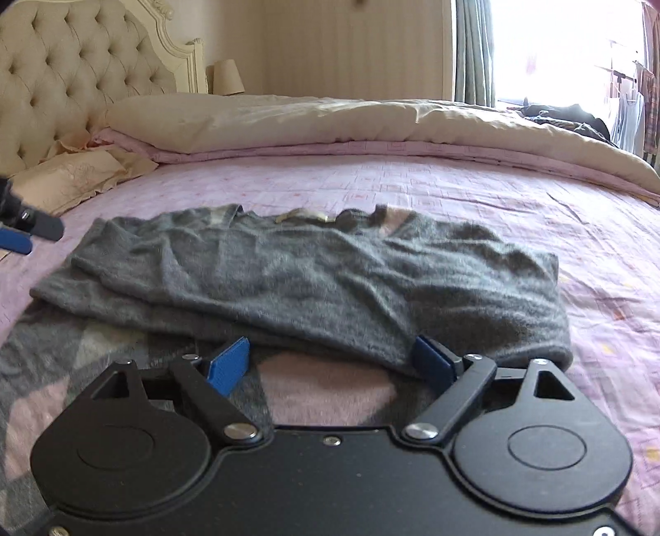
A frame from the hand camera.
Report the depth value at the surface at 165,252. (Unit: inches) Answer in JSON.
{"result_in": 9.2}
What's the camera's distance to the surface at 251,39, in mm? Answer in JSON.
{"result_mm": 1840}
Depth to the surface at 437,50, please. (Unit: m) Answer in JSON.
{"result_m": 1.543}
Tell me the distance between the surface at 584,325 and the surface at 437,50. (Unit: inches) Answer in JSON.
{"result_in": 81.5}
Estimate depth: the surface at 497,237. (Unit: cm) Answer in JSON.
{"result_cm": 23.7}
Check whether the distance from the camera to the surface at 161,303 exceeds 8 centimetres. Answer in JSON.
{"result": true}
